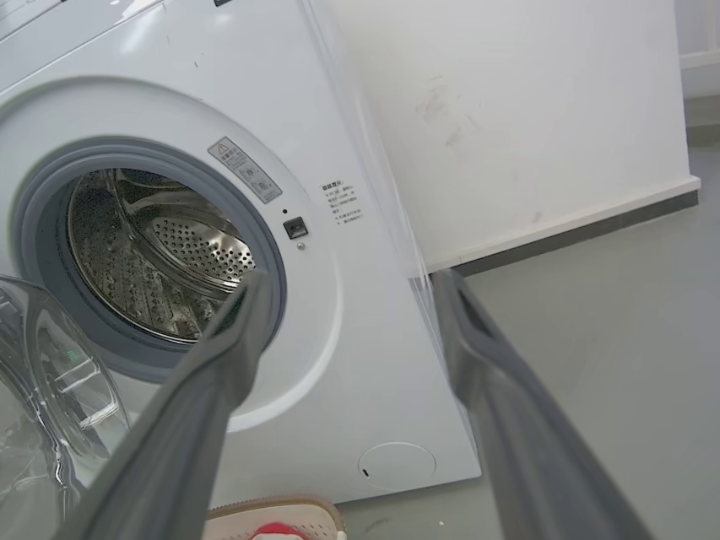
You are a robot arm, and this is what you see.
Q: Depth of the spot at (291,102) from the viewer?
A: 38.4 centimeters
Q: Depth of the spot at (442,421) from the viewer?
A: 58.1 centimeters
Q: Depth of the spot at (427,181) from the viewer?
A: 102.9 centimeters
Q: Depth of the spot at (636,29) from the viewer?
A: 86.1 centimeters
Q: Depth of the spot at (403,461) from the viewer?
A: 62.2 centimeters
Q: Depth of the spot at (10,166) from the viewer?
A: 44.9 centimeters
